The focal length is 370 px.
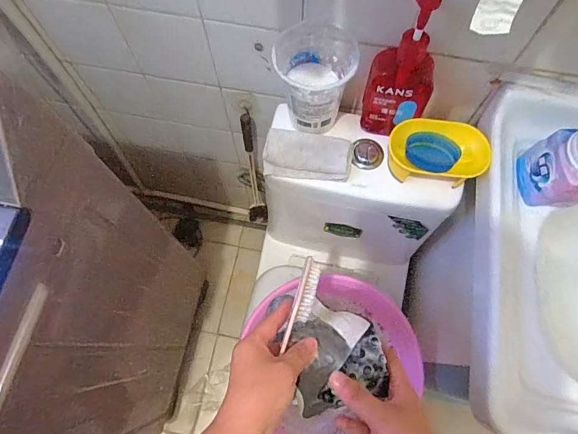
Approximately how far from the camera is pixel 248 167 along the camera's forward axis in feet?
3.201

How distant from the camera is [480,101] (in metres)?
0.618

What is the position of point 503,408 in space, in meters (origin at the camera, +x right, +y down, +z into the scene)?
(0.258, 0.231, 0.445)

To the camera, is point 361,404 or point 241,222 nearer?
point 361,404

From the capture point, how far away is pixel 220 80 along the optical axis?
0.698m

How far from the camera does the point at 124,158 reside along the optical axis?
1141mm

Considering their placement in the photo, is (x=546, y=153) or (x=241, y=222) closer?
(x=546, y=153)

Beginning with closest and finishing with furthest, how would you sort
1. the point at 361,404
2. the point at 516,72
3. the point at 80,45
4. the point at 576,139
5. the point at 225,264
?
the point at 361,404, the point at 576,139, the point at 516,72, the point at 80,45, the point at 225,264

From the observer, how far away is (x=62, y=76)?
0.780 m

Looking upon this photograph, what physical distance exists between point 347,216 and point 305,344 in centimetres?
48.4

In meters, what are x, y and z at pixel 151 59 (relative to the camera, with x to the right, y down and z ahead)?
(-0.262, -0.299, 0.701)

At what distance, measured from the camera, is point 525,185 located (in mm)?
574

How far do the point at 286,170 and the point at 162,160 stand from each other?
0.692 meters

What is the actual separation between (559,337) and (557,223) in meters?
0.181

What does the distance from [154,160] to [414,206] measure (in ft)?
2.767

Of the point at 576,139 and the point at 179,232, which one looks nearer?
the point at 576,139

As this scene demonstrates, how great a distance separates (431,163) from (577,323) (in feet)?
1.210

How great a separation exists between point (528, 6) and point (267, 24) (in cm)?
35.0

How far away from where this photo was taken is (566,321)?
1.977 ft

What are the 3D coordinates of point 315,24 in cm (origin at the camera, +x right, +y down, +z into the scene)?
(3.9, -28.0, 53.6)

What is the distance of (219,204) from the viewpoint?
133.2cm

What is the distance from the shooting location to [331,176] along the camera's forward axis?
0.607m

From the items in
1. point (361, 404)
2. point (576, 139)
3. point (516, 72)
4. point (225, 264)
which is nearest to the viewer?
point (361, 404)
